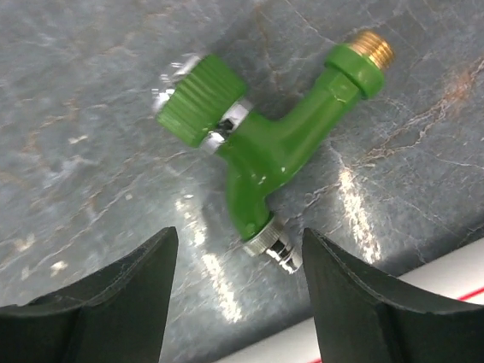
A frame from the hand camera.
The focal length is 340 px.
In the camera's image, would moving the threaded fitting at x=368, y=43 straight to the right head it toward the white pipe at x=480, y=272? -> yes
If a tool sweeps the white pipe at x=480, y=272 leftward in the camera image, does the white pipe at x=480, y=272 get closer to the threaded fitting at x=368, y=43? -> yes
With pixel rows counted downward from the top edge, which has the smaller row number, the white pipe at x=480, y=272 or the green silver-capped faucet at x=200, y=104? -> the green silver-capped faucet
